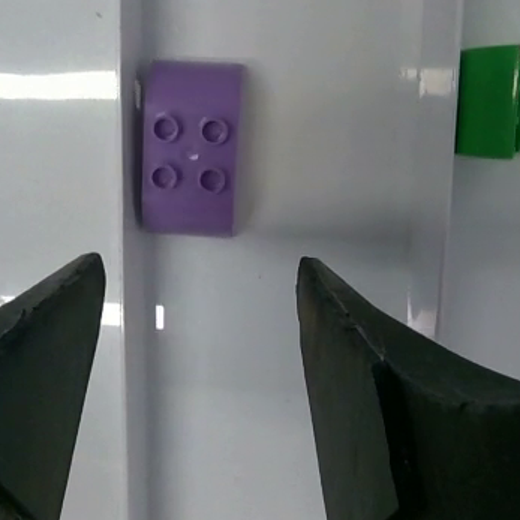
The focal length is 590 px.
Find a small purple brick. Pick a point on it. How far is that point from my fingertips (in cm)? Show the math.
Where the fingertips would meet: pixel (198, 271), depth: about 14.9 cm
Small purple brick: pixel (192, 99), depth: about 19.2 cm
Forward = object depth - fingertip depth = 19.2 - 14.9 = 4.3 cm
Right of the fingertips: about -0.3 cm
Down from the fingertips: about -5.0 cm
Total distance = sqrt(forward^2 + right^2 + down^2) = sqrt(4.3^2 + (-0.3)^2 + (-5.0)^2) = 6.6 cm
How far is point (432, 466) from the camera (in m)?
0.06
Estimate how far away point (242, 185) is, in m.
0.21
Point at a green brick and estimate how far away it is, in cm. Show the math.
Pixel: (495, 72)
Opposite edges: (490, 158), (497, 47)
Span in pixels = sqrt((497 - 490)^2 + (158 - 47)^2) = 111 px
Actual span: about 3.4 cm
Distance from the camera = focal length * actual span / span in pixels = 590 * 3.4 / 111 = 18.1 cm
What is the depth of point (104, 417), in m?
0.23
